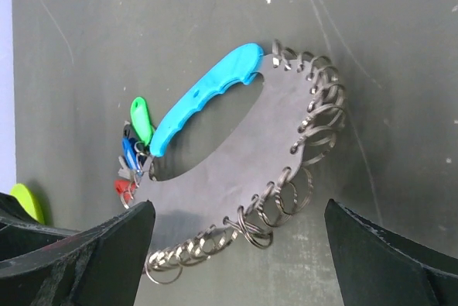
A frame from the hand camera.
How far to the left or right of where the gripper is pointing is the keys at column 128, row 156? 102 mm to the left
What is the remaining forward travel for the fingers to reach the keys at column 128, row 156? 99 mm
